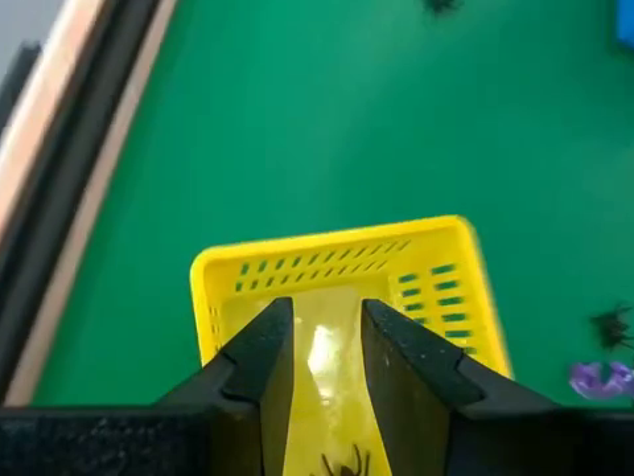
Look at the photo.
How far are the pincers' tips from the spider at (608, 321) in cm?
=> 22.3
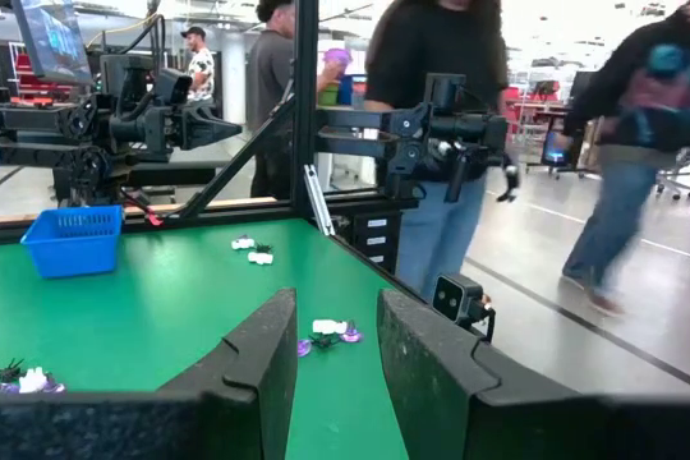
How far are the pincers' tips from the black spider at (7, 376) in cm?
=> 37.4
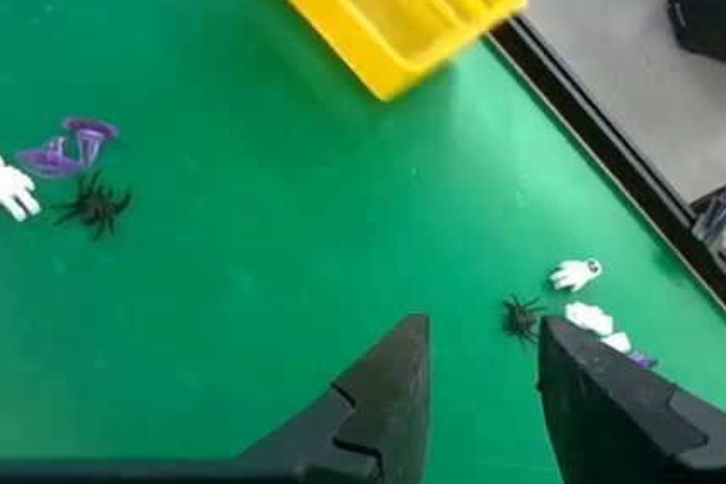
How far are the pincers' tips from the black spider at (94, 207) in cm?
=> 23.2
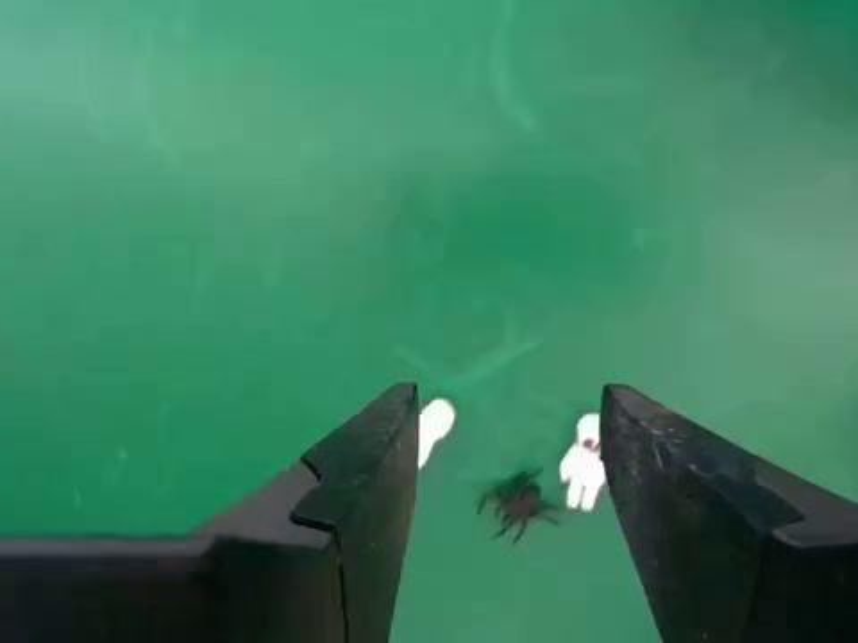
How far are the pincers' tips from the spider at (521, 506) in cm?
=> 13.7
